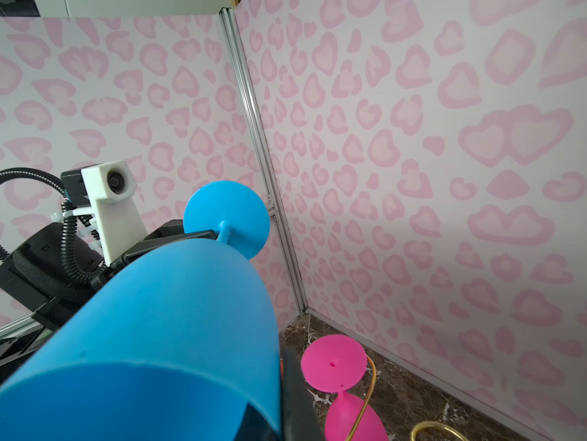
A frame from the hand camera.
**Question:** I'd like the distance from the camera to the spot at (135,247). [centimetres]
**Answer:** 20.4 centimetres.

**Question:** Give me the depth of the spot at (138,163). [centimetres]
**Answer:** 61.4 centimetres.

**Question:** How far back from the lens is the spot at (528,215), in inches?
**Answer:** 15.5 inches.

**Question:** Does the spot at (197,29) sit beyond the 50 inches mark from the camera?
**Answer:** No.

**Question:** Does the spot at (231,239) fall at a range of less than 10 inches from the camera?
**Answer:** Yes.

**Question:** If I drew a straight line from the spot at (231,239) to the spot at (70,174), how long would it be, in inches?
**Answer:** 5.8 inches.

